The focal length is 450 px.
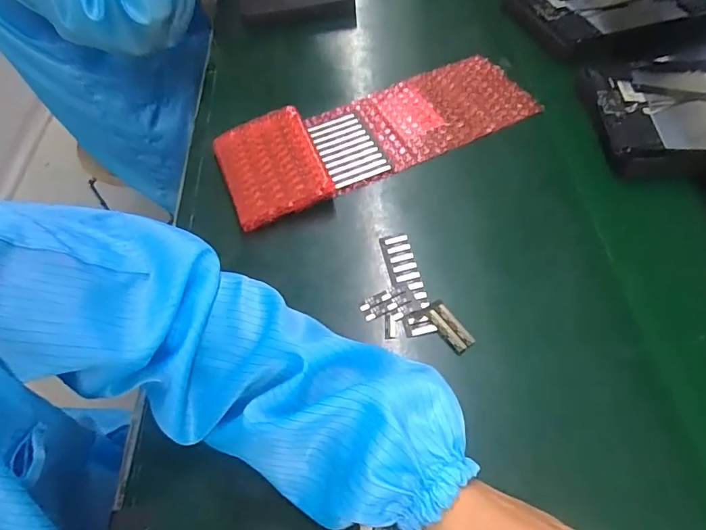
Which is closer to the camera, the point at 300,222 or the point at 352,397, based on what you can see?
the point at 352,397

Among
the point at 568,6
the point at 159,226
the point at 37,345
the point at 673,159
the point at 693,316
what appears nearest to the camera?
the point at 37,345

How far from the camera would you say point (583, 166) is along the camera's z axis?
46.0cm

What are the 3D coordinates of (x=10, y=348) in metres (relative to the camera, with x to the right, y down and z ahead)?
(-0.164, 0.040, 0.217)

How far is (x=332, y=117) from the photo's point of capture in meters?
0.50

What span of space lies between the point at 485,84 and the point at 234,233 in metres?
0.33

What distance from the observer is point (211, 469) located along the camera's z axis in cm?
32.1

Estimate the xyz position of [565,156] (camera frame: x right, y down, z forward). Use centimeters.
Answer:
(22.3, -11.4, 47.5)

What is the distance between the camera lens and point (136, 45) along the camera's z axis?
1.782 ft

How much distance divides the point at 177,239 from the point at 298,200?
140 mm

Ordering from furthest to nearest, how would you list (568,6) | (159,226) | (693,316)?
(568,6) → (693,316) → (159,226)

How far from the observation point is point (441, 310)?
14.23 inches

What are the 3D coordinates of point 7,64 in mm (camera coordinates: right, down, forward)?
(-502, -291, 660)

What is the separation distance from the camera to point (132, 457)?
0.32 meters

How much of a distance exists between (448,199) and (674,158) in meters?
0.21

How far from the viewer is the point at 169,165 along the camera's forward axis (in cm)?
78.3

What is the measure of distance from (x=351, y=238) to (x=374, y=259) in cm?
3.2

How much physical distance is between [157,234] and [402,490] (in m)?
0.22

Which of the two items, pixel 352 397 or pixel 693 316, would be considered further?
pixel 693 316

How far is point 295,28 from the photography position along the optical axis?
60.6 centimetres

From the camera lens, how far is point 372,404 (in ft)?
0.78

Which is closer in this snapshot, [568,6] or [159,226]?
[159,226]

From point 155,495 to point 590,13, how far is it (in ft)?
2.30
